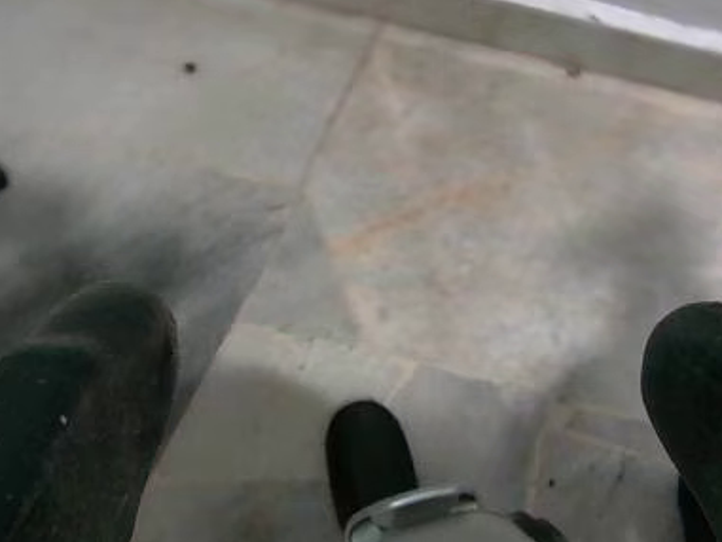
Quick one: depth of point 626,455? 25.4 in
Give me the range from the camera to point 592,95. 27.3 in
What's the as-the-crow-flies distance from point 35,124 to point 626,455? 23.3 in
